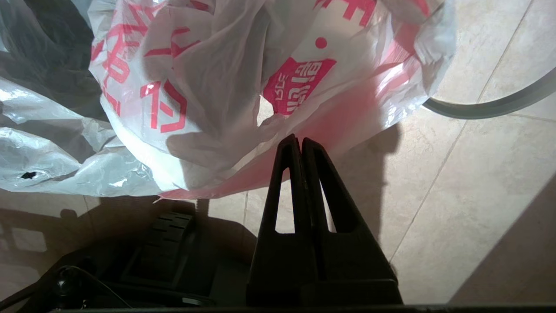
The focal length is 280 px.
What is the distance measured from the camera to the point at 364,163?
45.1cm

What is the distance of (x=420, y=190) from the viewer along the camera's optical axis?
0.474 m

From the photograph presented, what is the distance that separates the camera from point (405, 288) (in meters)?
0.615

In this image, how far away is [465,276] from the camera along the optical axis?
22.81 inches

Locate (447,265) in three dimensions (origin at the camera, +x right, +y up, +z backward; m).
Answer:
(0.346, -0.219, -0.567)

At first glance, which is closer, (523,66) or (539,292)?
(523,66)

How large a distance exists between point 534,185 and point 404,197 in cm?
20.6

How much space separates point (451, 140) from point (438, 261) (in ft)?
0.936

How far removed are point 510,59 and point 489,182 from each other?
0.662 feet

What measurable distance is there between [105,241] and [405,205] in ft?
1.857

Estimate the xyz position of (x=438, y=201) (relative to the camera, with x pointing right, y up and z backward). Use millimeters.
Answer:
(278, -76, -484)

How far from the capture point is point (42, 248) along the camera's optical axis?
2.013 ft

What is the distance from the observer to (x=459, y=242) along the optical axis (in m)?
0.531

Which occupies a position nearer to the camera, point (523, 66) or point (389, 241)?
point (523, 66)

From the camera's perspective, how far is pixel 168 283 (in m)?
0.413

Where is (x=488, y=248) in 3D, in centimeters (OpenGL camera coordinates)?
(40.6, -17.3, -53.3)

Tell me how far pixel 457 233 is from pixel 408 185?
0.159m

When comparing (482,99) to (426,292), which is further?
(426,292)

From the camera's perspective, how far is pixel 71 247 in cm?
60.2

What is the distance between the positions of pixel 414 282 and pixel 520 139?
14.17 inches

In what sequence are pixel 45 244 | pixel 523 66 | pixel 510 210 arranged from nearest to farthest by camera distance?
pixel 523 66 < pixel 510 210 < pixel 45 244

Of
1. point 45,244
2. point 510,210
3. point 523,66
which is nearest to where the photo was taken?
point 523,66

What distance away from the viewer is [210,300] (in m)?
0.422
